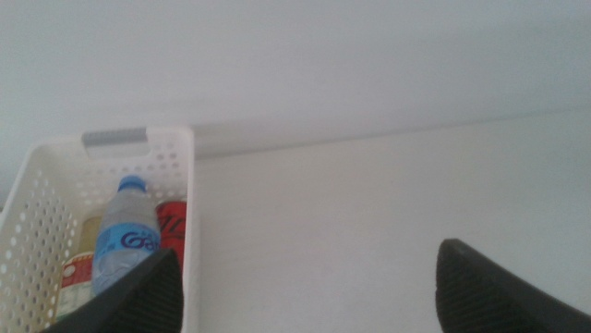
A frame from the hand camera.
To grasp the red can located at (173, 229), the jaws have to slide left.
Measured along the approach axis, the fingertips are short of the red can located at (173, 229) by 34 centimeters.
